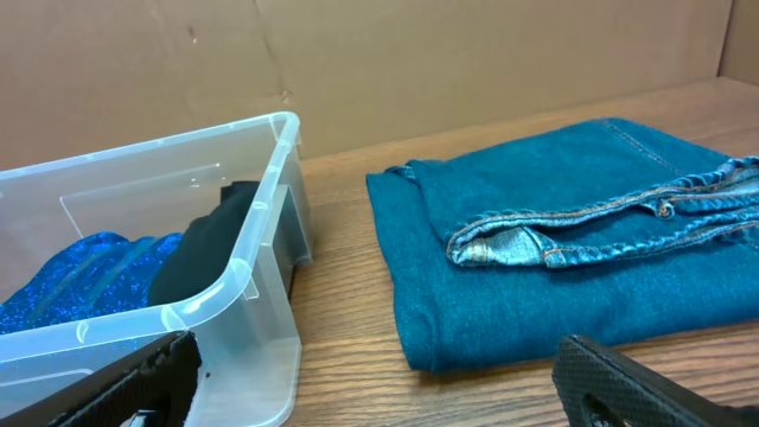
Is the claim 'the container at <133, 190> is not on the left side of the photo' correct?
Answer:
No
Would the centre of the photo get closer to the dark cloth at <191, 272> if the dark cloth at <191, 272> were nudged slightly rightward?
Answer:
Yes
